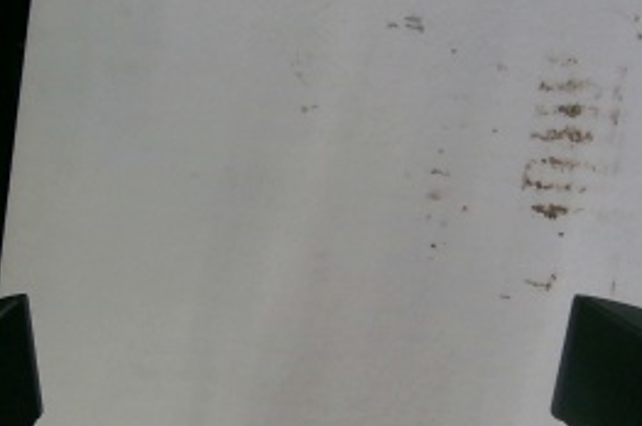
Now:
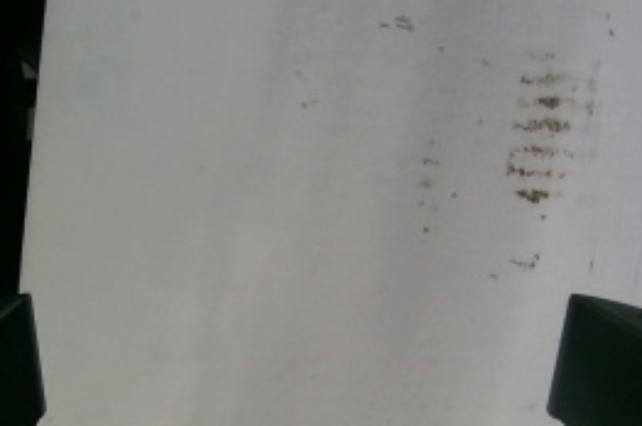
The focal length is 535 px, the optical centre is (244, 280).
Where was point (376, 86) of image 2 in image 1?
[382, 91]
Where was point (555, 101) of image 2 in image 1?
[576, 110]
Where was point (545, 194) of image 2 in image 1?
[563, 210]
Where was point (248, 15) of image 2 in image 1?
[247, 13]
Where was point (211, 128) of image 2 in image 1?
[205, 132]
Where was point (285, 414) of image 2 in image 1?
out of view
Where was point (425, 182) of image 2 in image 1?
[433, 194]
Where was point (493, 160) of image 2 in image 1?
[508, 172]
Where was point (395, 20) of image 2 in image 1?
[404, 20]
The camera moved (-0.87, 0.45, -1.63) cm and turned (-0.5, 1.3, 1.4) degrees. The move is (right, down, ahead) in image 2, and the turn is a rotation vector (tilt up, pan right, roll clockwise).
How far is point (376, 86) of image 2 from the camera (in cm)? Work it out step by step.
Same point in image 1: (382, 91)
Lens distortion: small
With the camera's turn undone = (382, 91) rotated by (0.5, -1.3, -1.4) degrees = (365, 84)
Parallax in x = 365 − 376 = -11 px
Pixels from centre = 365 − 244 = 121 px
Depth = (focal length × move right − pixels from centre × move ahead) / parallax = (535 × (-0.87) − 121 × (-1.63)) / (-11) = (-465.45 − (-197.23)) / (-11) = -268.22 / (-11) = 24.4 cm
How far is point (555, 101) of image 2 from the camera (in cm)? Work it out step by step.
Same point in image 1: (576, 110)
Lens distortion: small
With the camera's turn undone = (576, 110) rotated by (0.5, -1.3, -1.4) degrees = (556, 99)
Parallax in y = 99 − 101 = -2 px, too small to triangulate
Estimated depth ≈ 25.5 cm
